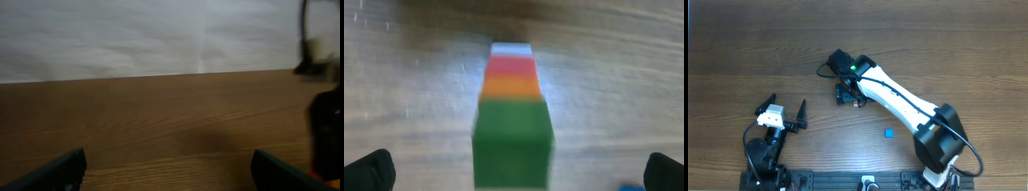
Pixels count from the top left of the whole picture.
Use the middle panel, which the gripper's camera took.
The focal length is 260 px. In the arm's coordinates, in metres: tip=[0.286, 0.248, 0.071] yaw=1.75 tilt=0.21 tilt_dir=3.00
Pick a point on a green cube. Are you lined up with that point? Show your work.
Green cube: pixel (512, 142)
Where the gripper would land: (520, 162)
Offset right in the image ≈ -0.002 m
Offset up in the image ≈ 0.017 m
Image right, in the arm's axes = (cos(yaw), sin(yaw)) = (cos(1.75), sin(1.75)) = (-0.178, 0.984)
Image up, in the arm's axes = (-sin(yaw), cos(yaw)) = (-0.984, -0.178)
Move = offset right × image right + offset up × image up = -0.002 × (-0.178, 0.984) + 0.017 × (-0.984, -0.178) = (-0.016, -0.005) m
Goal = tip + move = (0.286, 0.248) + (-0.016, -0.005) = (0.270, 0.243) m
Length of the move = √((-0.016)² + (-0.005)²) = 0.017 m
Lined up (within 0.02 m)? 0.017 < 0.02, so yes
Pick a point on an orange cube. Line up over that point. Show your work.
Orange cube: pixel (510, 86)
Where the gripper would land: (520, 162)
Offset right in the image ≈ -0.004 m
Offset up in the image ≈ 0.023 m
Image right, in the arm's axes = (cos(yaw), sin(yaw)) = (cos(1.75), sin(1.75)) = (-0.178, 0.984)
Image up, in the arm's axes = (-sin(yaw), cos(yaw)) = (-0.984, -0.178)
Move = offset right × image right + offset up × image up = -0.004 × (-0.178, 0.984) + 0.023 × (-0.984, -0.178) = (-0.022, -0.008) m
Goal = tip + move = (0.286, 0.248) + (-0.022, -0.008) = (0.264, 0.240) m
Length of the move = √((-0.022)² + (-0.008)²) = 0.023 m
Lined up before moving (within 0.02 m)? 0.023 ≥ 0.02, so no
